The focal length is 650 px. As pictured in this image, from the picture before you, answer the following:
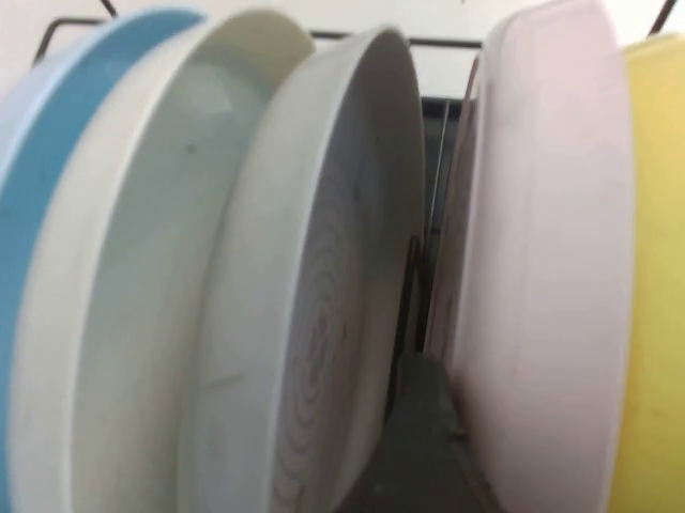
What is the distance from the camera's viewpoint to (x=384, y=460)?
0.249 feet

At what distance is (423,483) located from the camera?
0.07m

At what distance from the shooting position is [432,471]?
7.2cm

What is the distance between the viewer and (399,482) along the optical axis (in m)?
0.07

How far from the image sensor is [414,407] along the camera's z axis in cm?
9.1

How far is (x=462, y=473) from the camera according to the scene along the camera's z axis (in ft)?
0.24

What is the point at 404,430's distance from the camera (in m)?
0.08

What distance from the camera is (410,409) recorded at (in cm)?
9.0
